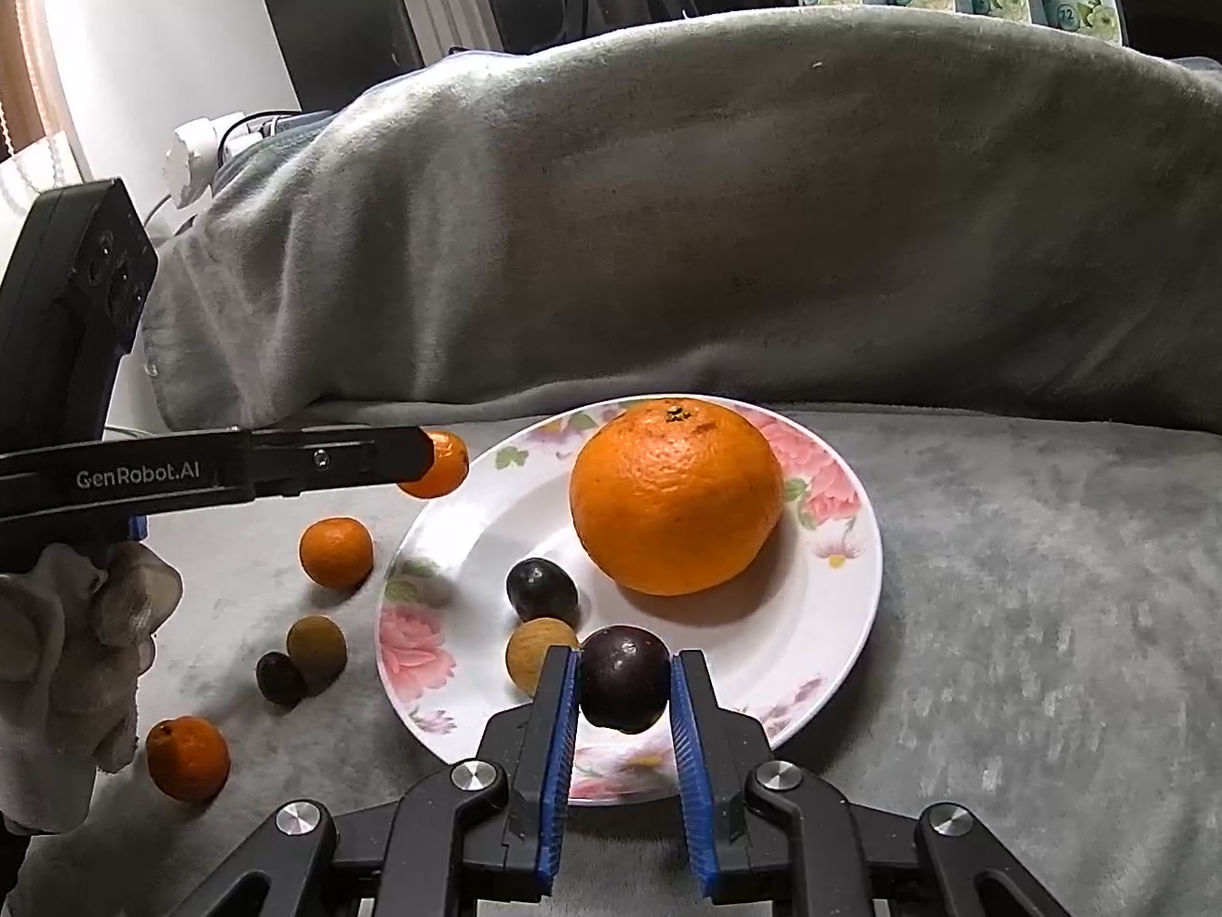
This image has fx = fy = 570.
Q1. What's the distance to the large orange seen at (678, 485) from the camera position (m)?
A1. Its depth is about 0.171m.

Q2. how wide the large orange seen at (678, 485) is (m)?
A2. That'd be about 0.071m.

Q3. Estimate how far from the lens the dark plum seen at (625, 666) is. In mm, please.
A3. Its depth is about 120mm.

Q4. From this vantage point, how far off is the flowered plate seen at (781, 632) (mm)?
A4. 175mm.

